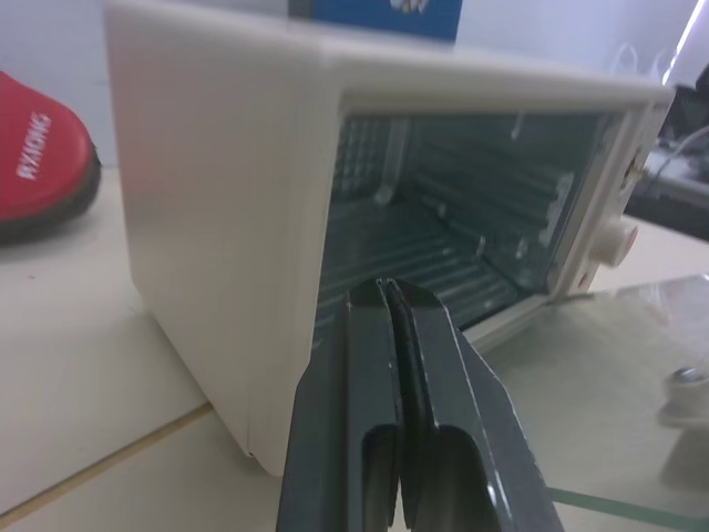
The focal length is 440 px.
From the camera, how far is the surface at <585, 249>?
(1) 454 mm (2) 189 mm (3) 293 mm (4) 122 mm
3
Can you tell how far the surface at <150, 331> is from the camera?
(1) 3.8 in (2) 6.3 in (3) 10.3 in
3
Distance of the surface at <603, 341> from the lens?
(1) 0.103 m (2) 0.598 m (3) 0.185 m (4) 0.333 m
4
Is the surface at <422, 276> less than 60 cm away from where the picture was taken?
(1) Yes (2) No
1
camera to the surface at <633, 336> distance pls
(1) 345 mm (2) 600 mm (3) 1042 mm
1
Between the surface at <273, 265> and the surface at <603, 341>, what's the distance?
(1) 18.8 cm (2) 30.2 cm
2
